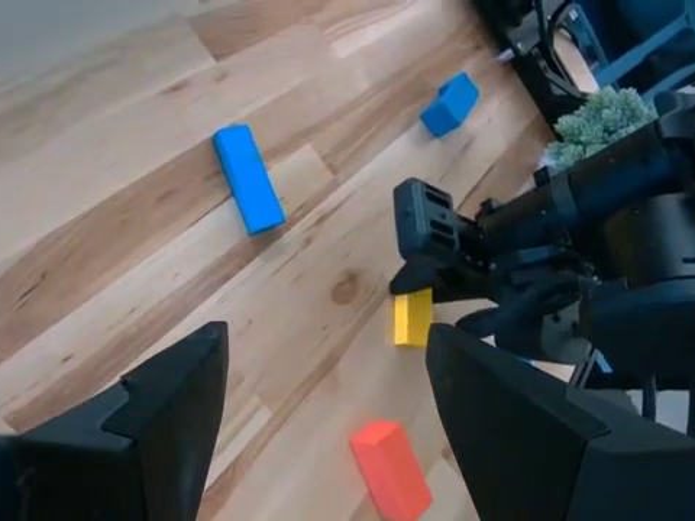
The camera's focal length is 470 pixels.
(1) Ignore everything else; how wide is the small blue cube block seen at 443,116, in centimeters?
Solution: Approximately 3.5 centimeters.
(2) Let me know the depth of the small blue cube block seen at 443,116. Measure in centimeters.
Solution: About 44.3 centimeters from the camera.
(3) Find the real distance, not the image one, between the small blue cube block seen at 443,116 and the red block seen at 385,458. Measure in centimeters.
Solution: I'd say 31.0 centimeters.
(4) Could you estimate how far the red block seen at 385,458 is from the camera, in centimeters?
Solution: 31.7 centimeters, roughly.
